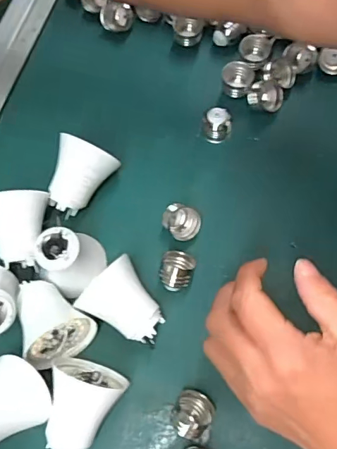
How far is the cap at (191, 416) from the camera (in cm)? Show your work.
Edges: (194, 388), (194, 442)
Actual size ≈ 3.7 cm
Size in pixels = 442 - 388 = 54 px
Focal length ≈ 450 px
Distance from the camera = focal length * actual size / size in pixels = 450 * 3.7 / 54 = 30.8 cm
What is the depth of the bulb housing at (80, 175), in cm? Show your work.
Edges: (97, 146), (51, 206)
Actual size ≈ 6.0 cm
Size in pixels = sqrt((97 - 51)^2 + (206 - 146)^2) = 76 px
Distance from the camera = focal length * actual size / size in pixels = 450 * 6.0 / 76 = 35.5 cm
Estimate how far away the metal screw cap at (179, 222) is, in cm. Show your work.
Edges: (161, 222), (201, 222)
Actual size ≈ 3.2 cm
Size in pixels = 201 - 161 = 40 px
Distance from the camera = focal length * actual size / size in pixels = 450 * 3.2 / 40 = 36.0 cm
